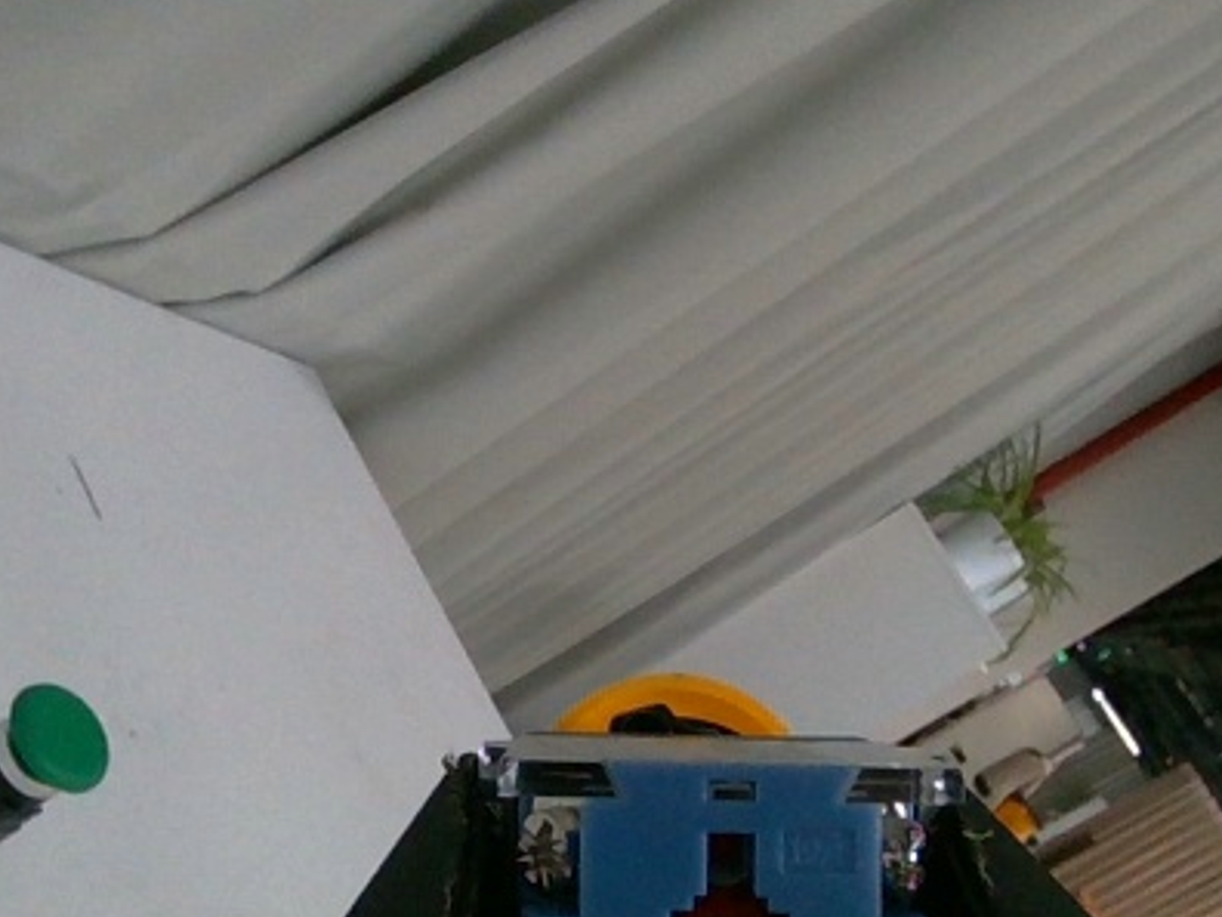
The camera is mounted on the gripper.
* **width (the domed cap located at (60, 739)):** 4cm
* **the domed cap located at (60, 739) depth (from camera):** 38cm
